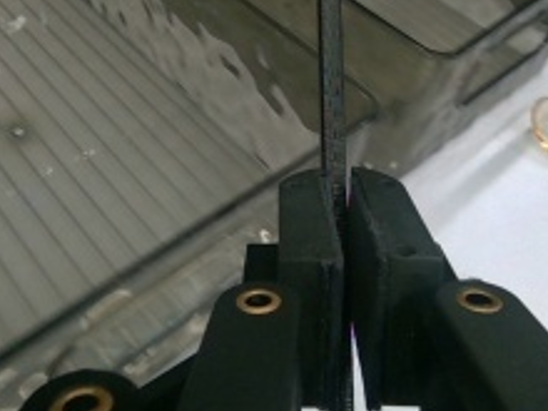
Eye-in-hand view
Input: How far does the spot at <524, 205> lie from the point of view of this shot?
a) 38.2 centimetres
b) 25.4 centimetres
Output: b)
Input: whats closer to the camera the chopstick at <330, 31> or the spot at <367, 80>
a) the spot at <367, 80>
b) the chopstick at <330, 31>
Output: b)
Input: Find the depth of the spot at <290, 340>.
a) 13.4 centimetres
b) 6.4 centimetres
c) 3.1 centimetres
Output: b)
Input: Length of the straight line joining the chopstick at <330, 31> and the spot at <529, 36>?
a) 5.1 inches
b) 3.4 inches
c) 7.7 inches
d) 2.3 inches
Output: c)
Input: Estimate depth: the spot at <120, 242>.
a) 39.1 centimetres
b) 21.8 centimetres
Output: b)
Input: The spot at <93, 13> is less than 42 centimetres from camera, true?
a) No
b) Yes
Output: b)
